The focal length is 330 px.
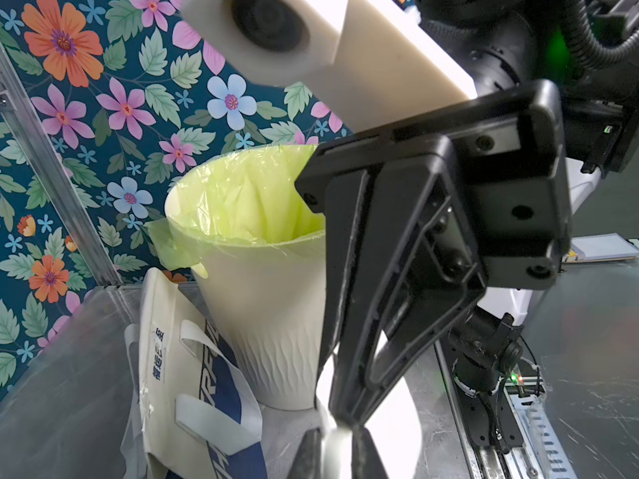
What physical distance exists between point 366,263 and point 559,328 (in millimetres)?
660

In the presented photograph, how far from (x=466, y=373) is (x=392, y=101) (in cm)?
46.1

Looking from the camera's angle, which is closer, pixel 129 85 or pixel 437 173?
pixel 437 173

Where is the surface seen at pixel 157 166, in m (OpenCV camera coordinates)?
(-0.312, -0.131, 0.677)

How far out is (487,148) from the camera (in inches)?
4.35

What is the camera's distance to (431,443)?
445 millimetres

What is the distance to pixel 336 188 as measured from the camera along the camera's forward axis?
13.1 cm

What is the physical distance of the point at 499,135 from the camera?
0.107 m

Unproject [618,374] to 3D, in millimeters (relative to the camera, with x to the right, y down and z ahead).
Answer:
(490, 206, 499)

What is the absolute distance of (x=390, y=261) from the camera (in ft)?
0.341

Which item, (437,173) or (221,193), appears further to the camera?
(221,193)

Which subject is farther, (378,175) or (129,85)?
(129,85)

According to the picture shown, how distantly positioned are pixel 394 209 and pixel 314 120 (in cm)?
55.2

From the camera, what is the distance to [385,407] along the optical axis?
120 millimetres

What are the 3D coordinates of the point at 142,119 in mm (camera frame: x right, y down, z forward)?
(-315, -200, 633)

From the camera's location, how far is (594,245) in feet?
2.535

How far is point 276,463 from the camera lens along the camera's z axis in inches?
17.45

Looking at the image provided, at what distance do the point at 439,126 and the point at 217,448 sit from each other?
30.5 cm

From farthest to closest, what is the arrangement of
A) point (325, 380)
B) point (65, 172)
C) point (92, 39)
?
1. point (65, 172)
2. point (92, 39)
3. point (325, 380)

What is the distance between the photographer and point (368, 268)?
10.8 centimetres

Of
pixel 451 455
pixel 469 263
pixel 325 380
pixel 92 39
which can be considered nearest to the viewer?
pixel 325 380

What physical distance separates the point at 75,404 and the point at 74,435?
5.5 cm

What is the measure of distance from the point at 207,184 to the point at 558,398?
0.601 meters
